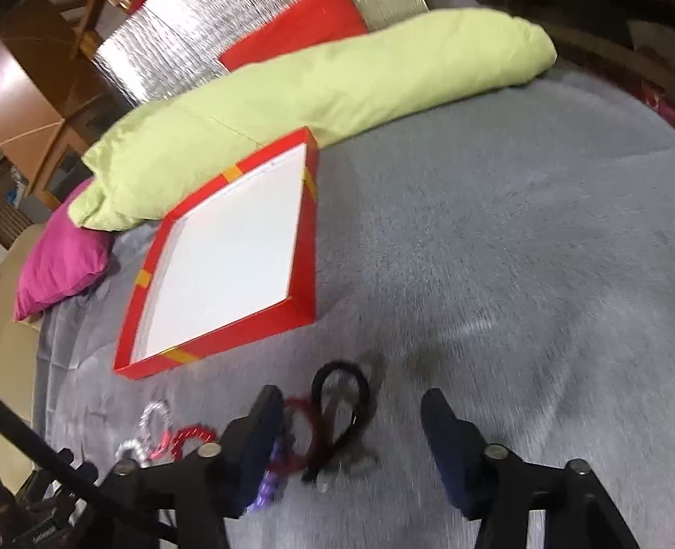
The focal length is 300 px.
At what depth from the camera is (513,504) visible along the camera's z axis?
47 mm

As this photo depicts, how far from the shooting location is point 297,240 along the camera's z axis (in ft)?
0.712

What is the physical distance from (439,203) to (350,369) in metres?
0.143

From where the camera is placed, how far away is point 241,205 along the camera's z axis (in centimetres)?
35.7

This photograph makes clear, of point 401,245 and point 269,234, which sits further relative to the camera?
point 269,234

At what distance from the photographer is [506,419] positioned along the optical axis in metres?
0.117

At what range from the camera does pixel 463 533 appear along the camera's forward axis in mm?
93

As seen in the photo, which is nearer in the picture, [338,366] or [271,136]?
[338,366]

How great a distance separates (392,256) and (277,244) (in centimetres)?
11.1

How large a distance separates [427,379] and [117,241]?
2.251 ft

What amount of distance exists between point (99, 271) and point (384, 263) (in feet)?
2.022

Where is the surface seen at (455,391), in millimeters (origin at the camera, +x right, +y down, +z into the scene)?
(60, 59, 137)

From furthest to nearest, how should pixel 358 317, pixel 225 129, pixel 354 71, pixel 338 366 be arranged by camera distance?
pixel 225 129, pixel 354 71, pixel 358 317, pixel 338 366

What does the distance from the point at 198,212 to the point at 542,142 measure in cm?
44.9

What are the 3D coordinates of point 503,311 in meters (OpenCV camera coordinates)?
(0.093, 0.018, 0.151)

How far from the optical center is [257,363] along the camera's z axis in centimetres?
20.6

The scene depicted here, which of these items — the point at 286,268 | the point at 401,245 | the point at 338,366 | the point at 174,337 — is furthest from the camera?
the point at 174,337

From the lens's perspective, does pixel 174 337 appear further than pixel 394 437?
Yes

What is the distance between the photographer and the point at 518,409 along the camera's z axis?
0.117m

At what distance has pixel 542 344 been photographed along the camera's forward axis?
0.129m

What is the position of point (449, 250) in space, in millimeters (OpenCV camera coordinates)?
(74, -17, 192)

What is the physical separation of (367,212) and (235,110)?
0.253 meters

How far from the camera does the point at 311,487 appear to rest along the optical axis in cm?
13.7
